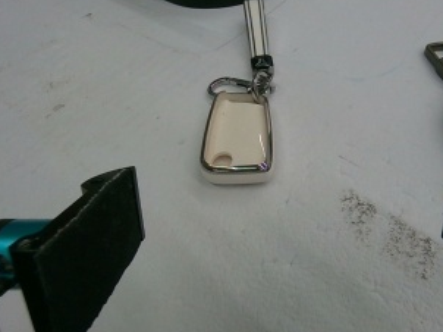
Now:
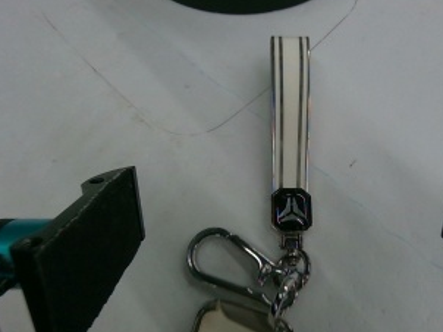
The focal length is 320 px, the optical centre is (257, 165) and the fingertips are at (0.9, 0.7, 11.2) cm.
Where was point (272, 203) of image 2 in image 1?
[251, 61]
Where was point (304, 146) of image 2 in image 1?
[265, 36]
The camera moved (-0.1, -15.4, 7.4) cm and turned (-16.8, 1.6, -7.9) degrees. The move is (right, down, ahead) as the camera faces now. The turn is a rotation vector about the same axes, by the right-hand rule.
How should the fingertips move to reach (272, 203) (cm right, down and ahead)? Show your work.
Same point in image 1: (251, 61)
Lens distortion: small
Without the rotation = (251, 61) rotated by (16.8, -1.6, 7.9) degrees = (264, -58)
Disparity in y = -58 - 203 = -261 px
Pixels from centre = -58 - 165 = -223 px
Depth = (focal length · move down - pixels from centre · move ahead) / disparity = (320 · (-15.4) - (-223) · 7.4) / (-261) = (-4928 - (-1650.2)) / (-261) = -3277.8 / (-261) = 12.6 cm
Right of the camera = (x - centre x) · depth / focal length = (272 - 257) · 12.6 / 320 = 0.6 cm
Down from the camera = (y - centre y) · depth / focal length = (203 - 165) · 12.6 / 320 = 1.5 cm
From the fingertips = (right, down, depth) - fingertips = (0.6, 1.5, 12.6) - (0.9, 0.7, 11.2) = (-0.3, 0.8, 1.4) cm
Between the fingers? maybe
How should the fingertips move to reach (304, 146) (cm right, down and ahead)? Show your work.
Same point in image 1: (265, 36)
Lens distortion: small
Without the rotation = (265, 36) rotated by (16.8, -1.6, 7.9) degrees = (285, -89)
Disparity in y = -89 - 146 = -235 px
Pixels from centre = -89 - 165 = -254 px
Depth = (focal length · move down - pixels from centre · move ahead) / disparity = (320 · (-15.4) - (-254) · 7.4) / (-235) = (-4928 - (-1879.6)) / (-235) = -3048.4 / (-235) = 13.0 cm
Right of the camera = (x - centre x) · depth / focal length = (304 - 257) · 13.0 / 320 = 1.9 cm
Down from the camera = (y - centre y) · depth / focal length = (146 - 165) · 13.0 / 320 = -0.8 cm
From the fingertips = (right, down, depth) - fingertips = (1.9, -0.8, 13.0) - (0.9, 0.7, 11.2) = (1.0, -1.5, 1.8) cm
Between the fingers? no
